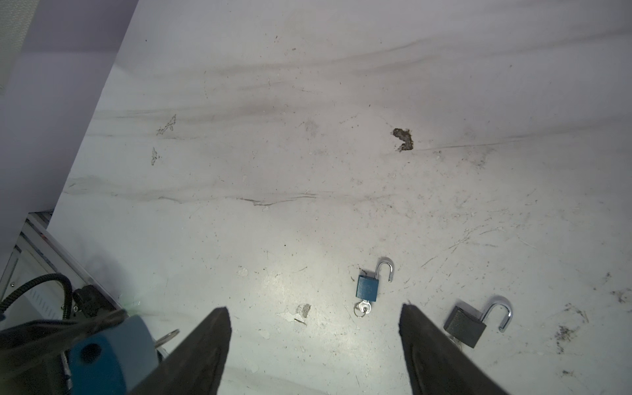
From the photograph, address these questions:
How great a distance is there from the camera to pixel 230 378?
1.052ft

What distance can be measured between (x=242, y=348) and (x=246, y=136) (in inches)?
11.39

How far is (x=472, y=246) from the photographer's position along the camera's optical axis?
0.833 ft

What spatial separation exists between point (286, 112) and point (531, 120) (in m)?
0.29

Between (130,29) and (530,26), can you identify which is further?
(130,29)

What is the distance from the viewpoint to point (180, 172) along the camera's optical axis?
0.36m

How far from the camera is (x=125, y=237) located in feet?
1.27

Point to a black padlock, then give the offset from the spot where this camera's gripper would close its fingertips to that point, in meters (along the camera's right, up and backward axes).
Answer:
(464, 327), offset (0.168, -0.089, -0.148)

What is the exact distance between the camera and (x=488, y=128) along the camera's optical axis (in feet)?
0.84

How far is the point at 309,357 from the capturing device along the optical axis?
0.29m

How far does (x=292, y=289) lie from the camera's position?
0.999 ft

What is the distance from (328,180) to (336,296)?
0.14m

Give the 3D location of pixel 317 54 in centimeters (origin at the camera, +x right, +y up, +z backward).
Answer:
(0.8, 18.1, -31.3)

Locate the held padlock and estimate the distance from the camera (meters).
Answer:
(103, 355), 0.084 meters

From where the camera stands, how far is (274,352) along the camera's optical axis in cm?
30.6

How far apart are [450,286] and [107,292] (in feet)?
1.77

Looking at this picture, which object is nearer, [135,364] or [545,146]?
[135,364]

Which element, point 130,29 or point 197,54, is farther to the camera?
point 130,29

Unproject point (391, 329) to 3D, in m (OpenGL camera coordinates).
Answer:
(0.097, -0.158, -0.271)

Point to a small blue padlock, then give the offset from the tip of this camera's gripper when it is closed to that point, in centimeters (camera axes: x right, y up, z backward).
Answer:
(367, 287), offset (6.9, -5.9, -17.6)

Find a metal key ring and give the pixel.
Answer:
(361,309)
